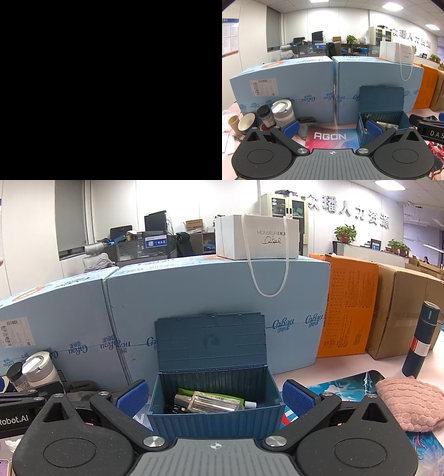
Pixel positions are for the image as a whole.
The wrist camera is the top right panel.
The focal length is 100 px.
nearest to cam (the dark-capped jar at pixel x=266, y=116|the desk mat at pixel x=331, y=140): the dark-capped jar
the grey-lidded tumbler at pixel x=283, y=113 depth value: 12.7 inches
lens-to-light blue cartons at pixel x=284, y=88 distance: 14.5 inches
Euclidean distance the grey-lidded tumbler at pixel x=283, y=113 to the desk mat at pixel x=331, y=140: 8.3 inches
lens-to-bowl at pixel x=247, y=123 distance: 14.1 inches
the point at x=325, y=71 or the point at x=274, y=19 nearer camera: the point at x=325, y=71
